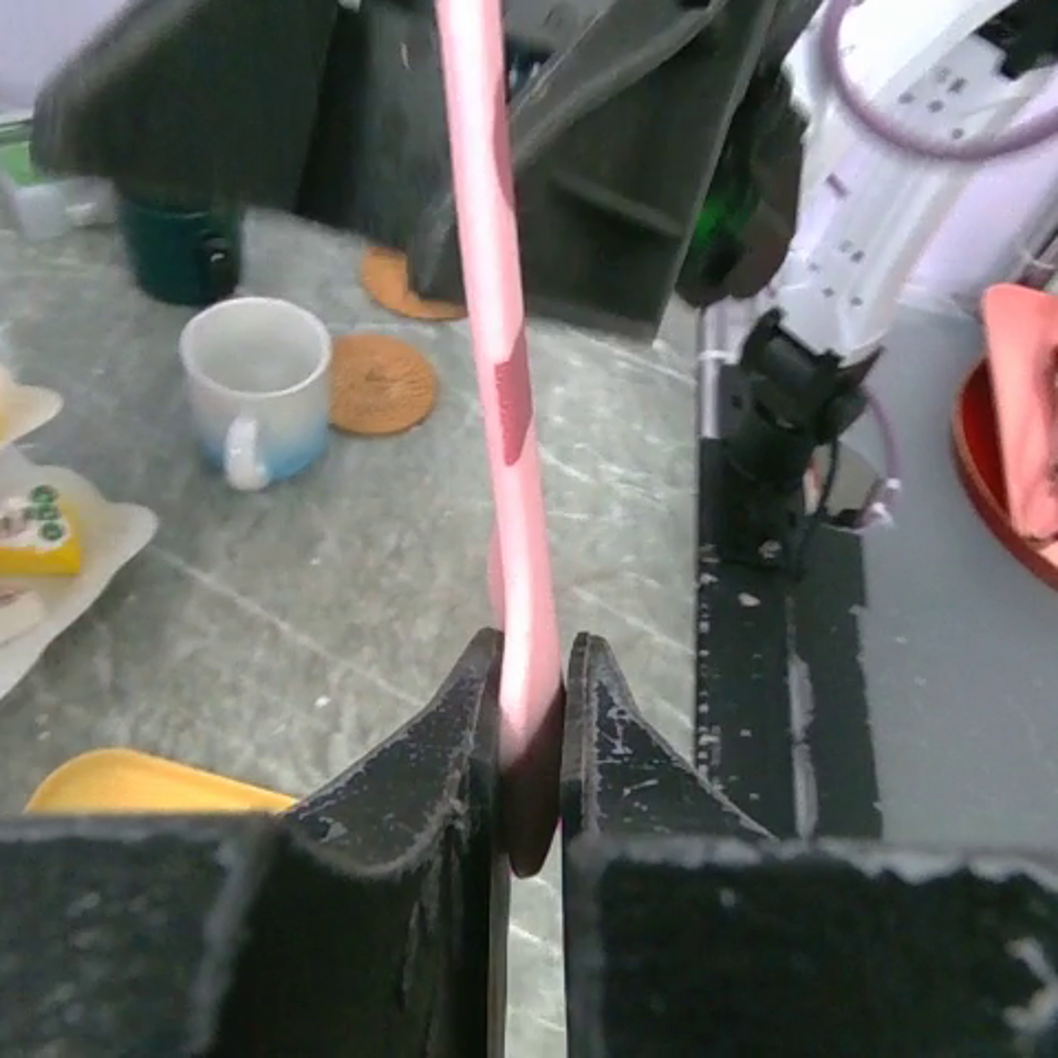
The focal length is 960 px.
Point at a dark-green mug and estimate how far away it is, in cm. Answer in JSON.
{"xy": [179, 236], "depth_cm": 65.7}
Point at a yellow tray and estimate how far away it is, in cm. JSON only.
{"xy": [113, 781], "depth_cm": 49.7}
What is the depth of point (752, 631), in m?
0.645
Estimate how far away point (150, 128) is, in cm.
17.7
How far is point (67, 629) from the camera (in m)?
0.544
